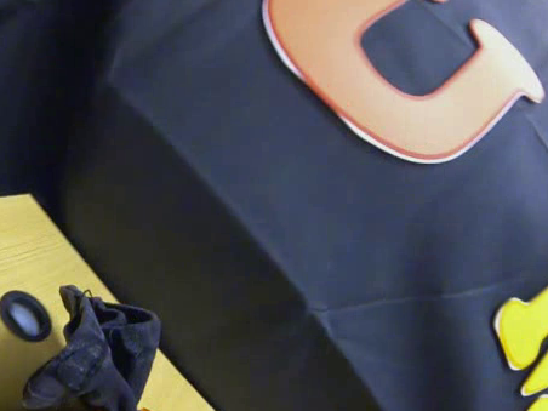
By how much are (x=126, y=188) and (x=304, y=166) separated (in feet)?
0.592

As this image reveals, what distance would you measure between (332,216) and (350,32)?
211 mm

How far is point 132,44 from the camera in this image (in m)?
0.349

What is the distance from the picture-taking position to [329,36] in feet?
1.174

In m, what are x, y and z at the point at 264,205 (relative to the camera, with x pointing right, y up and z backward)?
(-0.008, 0.000, -0.370)

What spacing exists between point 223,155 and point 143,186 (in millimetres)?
89

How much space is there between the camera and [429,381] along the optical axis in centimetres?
38.8

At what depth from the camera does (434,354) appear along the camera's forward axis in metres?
0.387

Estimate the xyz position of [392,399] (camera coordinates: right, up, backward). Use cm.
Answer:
(15.8, -23.7, -39.0)

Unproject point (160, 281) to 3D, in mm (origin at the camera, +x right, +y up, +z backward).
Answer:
(-120, -93, -394)

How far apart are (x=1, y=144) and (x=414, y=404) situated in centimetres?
61.7

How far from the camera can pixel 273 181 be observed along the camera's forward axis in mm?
368

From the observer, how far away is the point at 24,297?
272 millimetres

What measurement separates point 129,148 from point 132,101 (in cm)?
5.5

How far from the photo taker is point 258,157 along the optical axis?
365 millimetres

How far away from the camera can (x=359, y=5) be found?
0.357 metres

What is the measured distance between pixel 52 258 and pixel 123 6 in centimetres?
32.4

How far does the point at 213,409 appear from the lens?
0.412 meters
